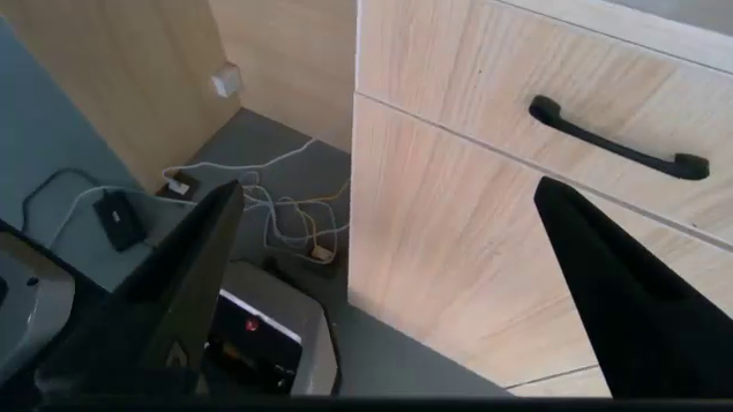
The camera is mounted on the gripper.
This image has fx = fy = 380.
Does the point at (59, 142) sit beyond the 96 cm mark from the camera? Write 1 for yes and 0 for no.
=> 1
